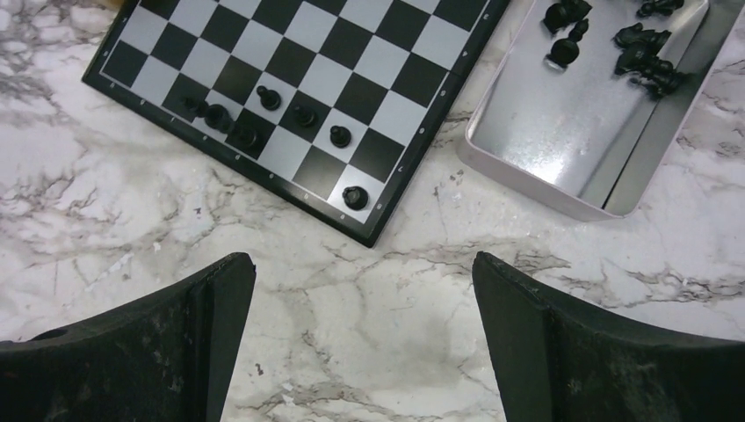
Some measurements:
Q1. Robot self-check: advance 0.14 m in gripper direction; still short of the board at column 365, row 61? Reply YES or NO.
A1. YES

